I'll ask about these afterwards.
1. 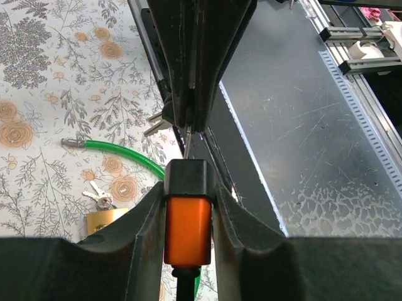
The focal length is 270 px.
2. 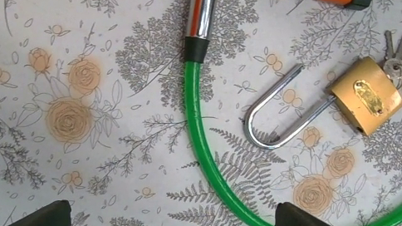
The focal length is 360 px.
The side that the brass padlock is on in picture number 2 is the right.
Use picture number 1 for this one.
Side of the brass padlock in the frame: left.
